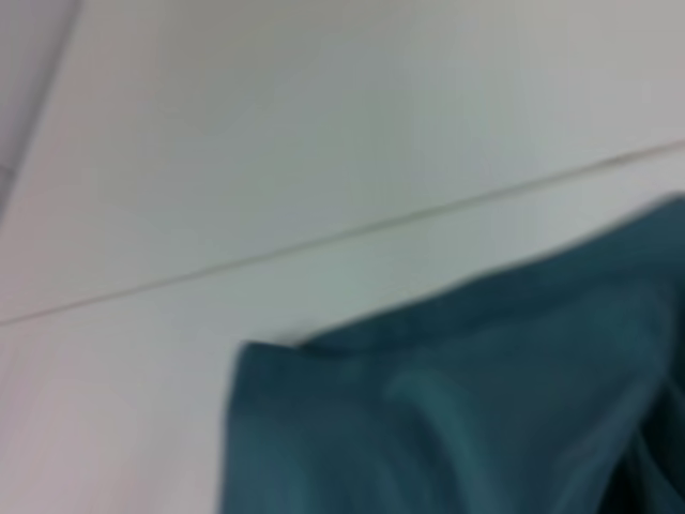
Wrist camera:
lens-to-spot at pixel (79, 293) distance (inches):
22.1
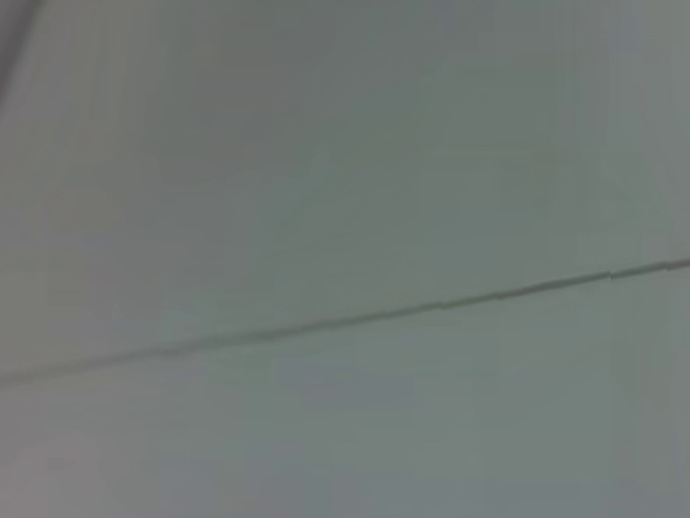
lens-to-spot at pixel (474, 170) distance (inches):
18.3
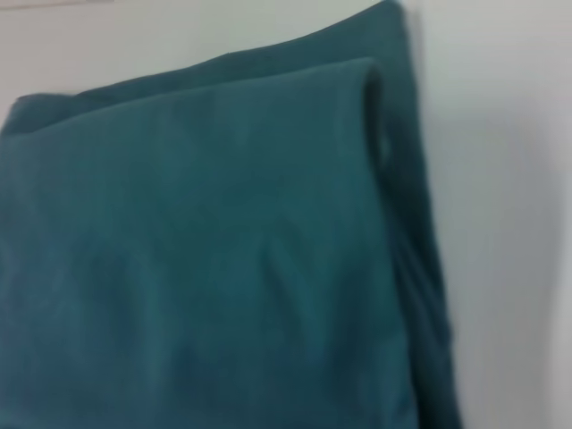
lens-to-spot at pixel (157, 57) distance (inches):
14.0
